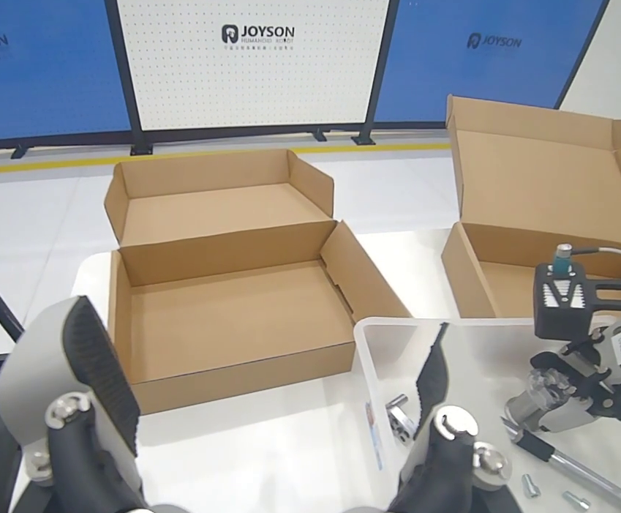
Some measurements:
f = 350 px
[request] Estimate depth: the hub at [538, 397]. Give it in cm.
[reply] Roughly 36.1 centimeters
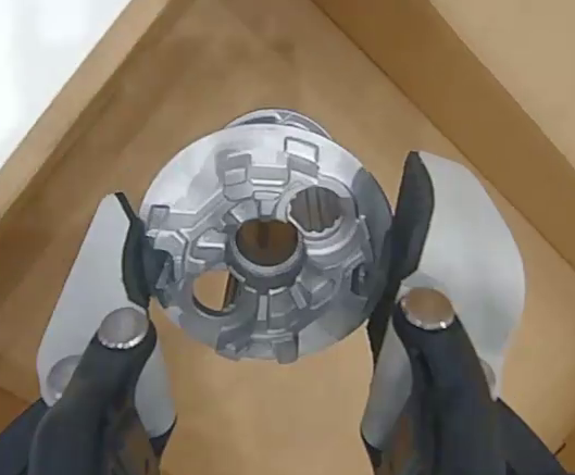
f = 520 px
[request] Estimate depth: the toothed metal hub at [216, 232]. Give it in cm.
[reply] Roughly 10.9 centimeters
